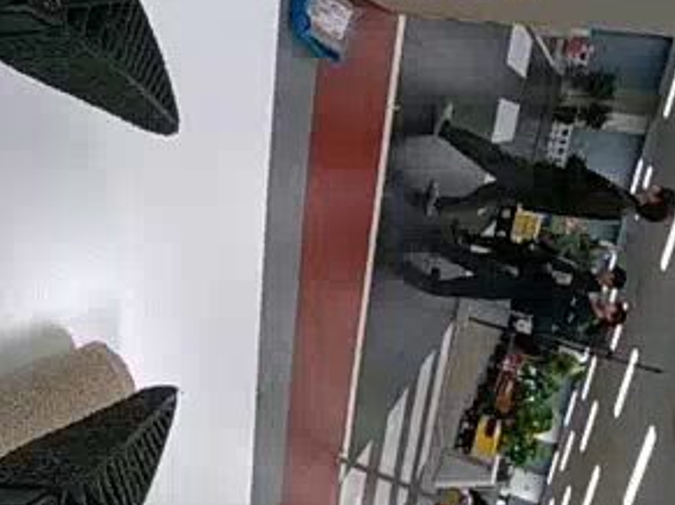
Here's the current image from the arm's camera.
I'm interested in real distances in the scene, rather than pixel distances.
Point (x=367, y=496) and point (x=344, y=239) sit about 2.84 m from each other.
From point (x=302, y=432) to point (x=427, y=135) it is 2.30 m.
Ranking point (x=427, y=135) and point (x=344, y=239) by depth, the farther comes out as point (x=427, y=135).
